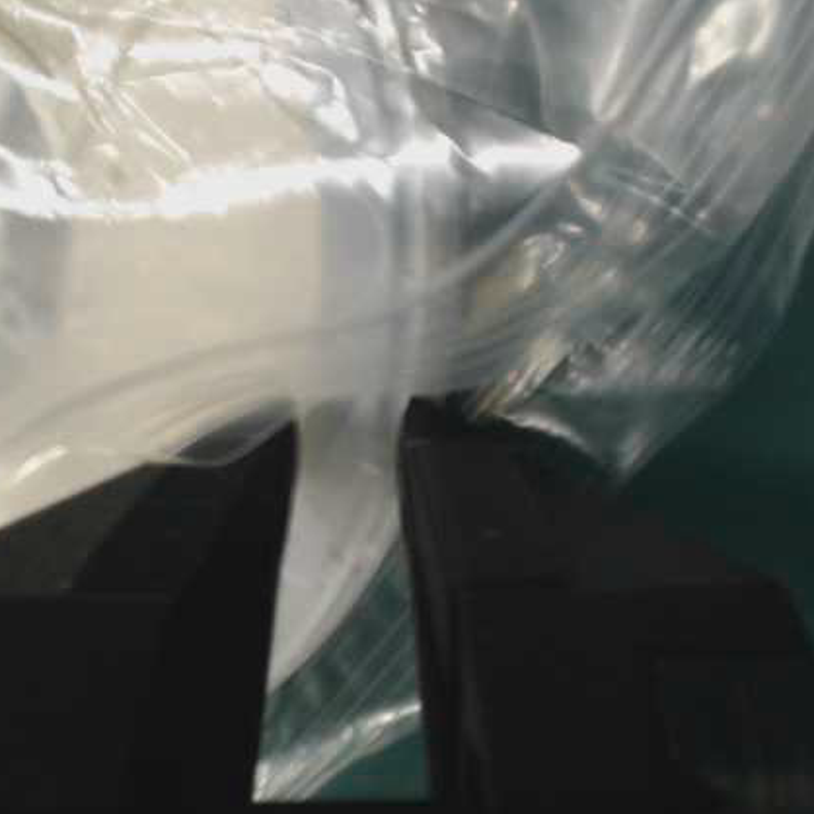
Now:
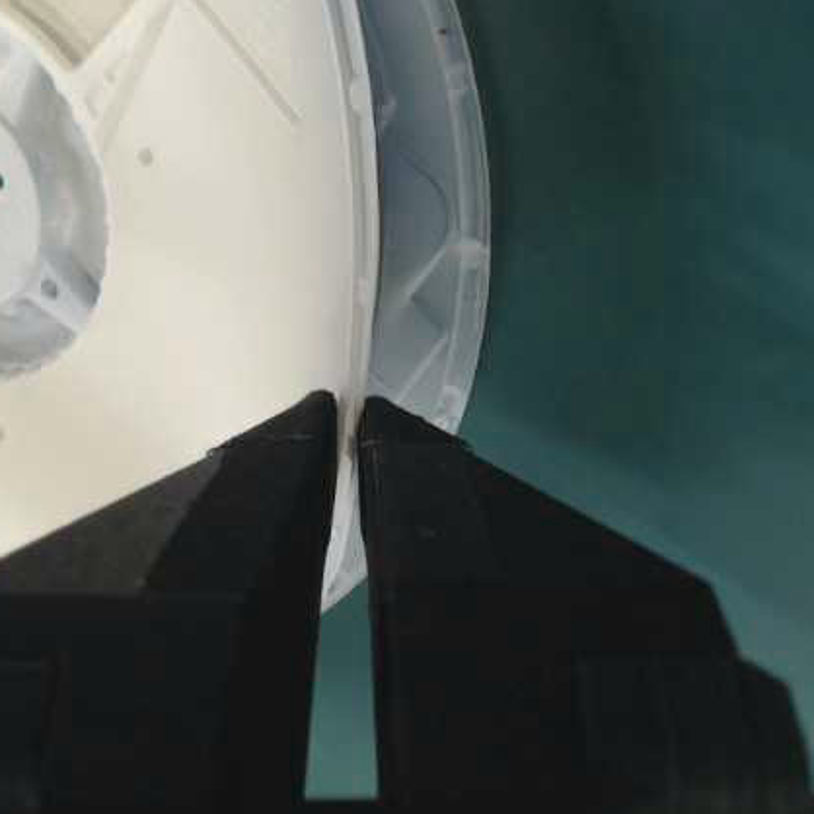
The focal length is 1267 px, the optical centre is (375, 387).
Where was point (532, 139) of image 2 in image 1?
out of view
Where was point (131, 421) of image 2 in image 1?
out of view
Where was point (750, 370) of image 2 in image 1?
out of view
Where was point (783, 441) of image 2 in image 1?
out of view
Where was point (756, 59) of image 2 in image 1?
out of view
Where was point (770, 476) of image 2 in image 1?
out of view
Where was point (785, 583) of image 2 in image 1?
out of view
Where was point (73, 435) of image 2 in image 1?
out of view
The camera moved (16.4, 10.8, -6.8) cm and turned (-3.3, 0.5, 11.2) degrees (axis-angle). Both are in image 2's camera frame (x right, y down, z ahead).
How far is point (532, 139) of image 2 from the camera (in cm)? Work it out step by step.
In image 1: out of view, so can't triangulate
Estimated depth: about 16.9 cm
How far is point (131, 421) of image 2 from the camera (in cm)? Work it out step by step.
In image 1: out of view, so can't triangulate
Estimated depth: about 19.9 cm
